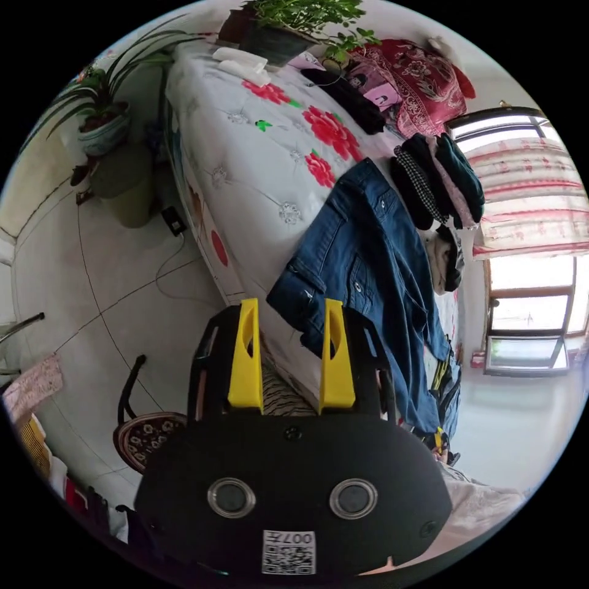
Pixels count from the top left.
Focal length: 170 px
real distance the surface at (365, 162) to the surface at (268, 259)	39 cm
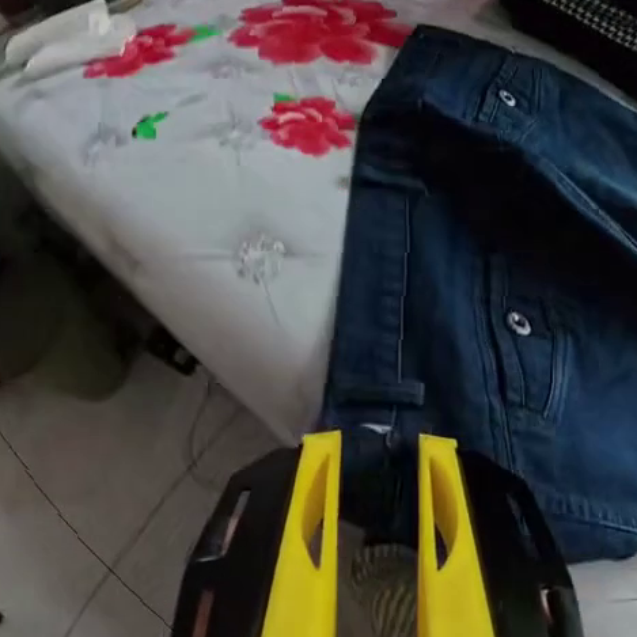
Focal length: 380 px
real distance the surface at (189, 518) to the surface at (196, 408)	30 cm
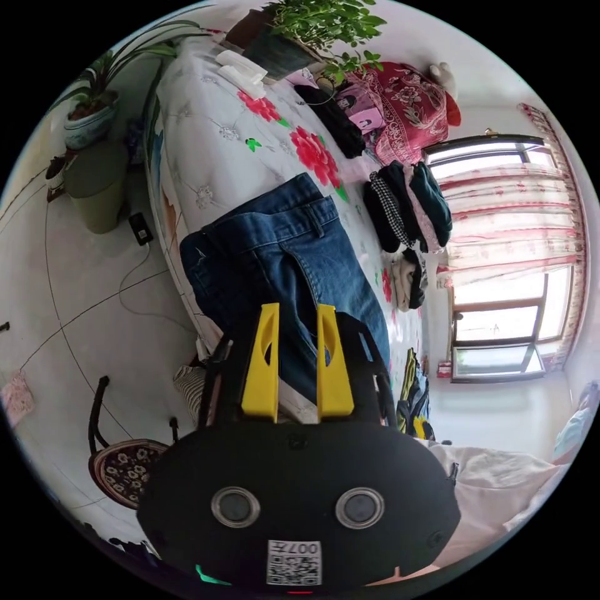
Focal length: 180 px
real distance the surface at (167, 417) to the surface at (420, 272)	146 cm
